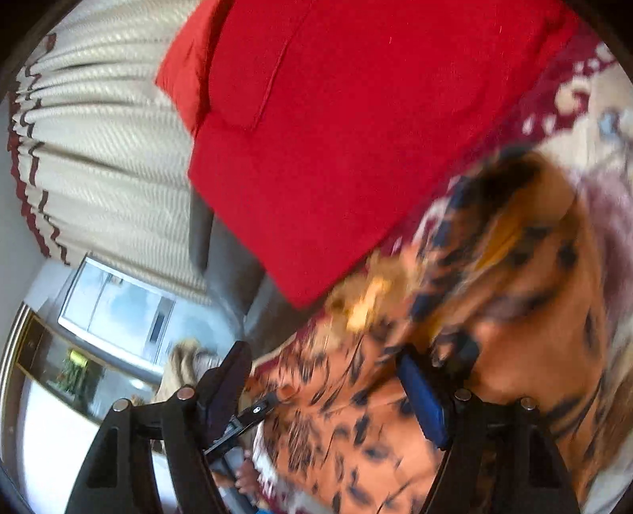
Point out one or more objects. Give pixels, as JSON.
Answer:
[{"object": "cream pleated curtain", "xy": [98, 157]}, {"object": "window", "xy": [117, 300]}]

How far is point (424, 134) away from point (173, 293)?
4.729 feet

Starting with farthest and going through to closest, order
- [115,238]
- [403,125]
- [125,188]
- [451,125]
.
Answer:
[115,238] → [125,188] → [403,125] → [451,125]

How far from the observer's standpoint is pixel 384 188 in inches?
12.80

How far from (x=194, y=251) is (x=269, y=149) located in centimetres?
61.4

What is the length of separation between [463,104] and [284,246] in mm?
414

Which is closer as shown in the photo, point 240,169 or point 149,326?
point 240,169

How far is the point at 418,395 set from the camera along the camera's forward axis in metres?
0.08

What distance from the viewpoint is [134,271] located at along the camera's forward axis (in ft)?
3.91

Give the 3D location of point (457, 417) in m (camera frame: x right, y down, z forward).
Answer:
(0.045, 0.050, 0.056)

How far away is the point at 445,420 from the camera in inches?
2.23

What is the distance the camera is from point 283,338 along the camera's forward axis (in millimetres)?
706

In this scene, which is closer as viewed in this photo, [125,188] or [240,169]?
[240,169]

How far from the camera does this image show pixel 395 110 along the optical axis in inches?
10.30

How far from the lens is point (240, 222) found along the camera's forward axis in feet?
1.84

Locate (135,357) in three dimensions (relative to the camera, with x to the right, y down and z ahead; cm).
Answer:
(-100.6, 52.6, 99.6)

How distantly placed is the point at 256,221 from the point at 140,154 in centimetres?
69.4

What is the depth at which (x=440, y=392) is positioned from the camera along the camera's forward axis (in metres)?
0.07
